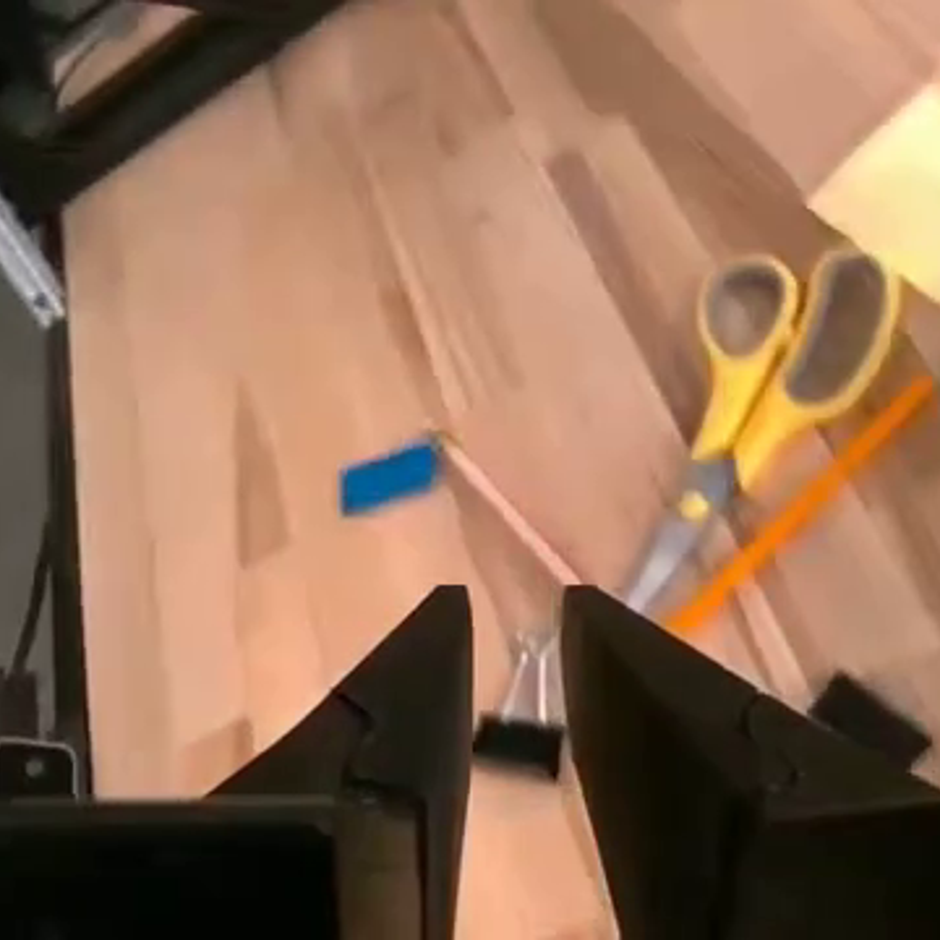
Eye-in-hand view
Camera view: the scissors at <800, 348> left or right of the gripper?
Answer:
Right
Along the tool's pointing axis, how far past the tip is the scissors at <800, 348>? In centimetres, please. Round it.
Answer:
21 cm
